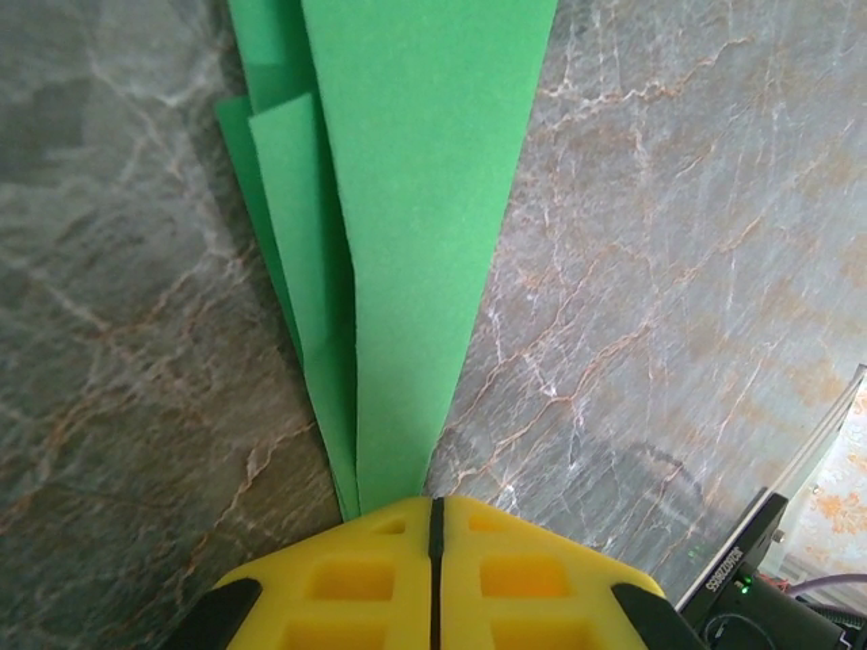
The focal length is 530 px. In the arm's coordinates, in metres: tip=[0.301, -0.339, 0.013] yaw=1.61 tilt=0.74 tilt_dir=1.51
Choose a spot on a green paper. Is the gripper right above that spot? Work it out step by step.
Green paper: pixel (428, 80)
Where the gripper would land: (426, 517)
Error right in the image ≈ 0.001 m
Error up in the image ≈ 0.071 m
Image right, in the arm's axes = (cos(yaw), sin(yaw)) = (cos(1.61), sin(1.61)) = (-0.039, 0.999)
Image up, in the arm's axes = (-sin(yaw), cos(yaw)) = (-0.999, -0.039)
Move = error right * image right + error up * image up = 0.001 * (-0.039, 0.999) + 0.071 * (-0.999, -0.039) = (-0.071, -0.002) m
Target = tip + move = (0.301, -0.339) + (-0.071, -0.002) = (0.230, -0.341) m
Distance to move = sqrt((-0.071)^2 + (-0.002)^2) = 0.071 m
Lined up (within 0.02 m)? 0.071 >= 0.02, so no
